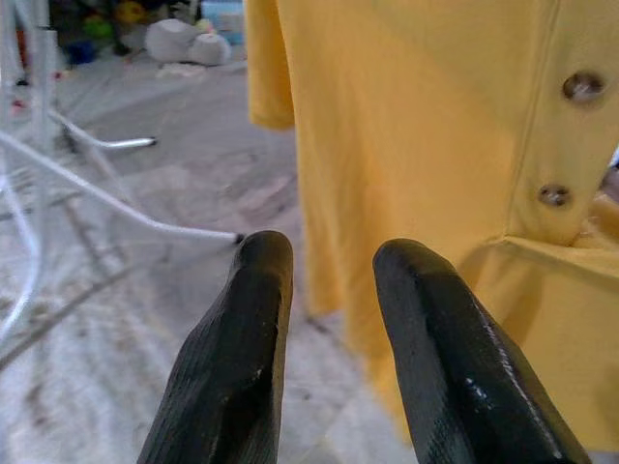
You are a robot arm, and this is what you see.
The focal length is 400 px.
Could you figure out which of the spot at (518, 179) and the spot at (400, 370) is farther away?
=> The spot at (518, 179)
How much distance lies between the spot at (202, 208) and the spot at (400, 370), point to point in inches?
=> 42.6 inches
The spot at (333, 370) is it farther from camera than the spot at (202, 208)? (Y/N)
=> N
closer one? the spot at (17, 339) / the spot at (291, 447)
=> The spot at (291, 447)
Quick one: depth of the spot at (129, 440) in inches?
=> 28.3 inches
